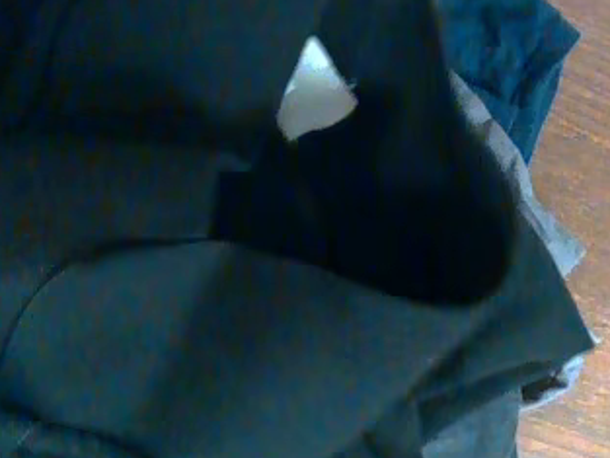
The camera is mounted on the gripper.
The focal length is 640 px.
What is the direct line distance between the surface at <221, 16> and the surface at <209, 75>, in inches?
0.7 inches
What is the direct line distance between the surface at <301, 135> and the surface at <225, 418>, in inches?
3.5 inches
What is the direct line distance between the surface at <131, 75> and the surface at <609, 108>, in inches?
9.7 inches
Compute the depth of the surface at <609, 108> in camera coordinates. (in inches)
12.5 inches
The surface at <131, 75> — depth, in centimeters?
17.9 centimeters
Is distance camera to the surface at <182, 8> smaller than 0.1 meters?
nope
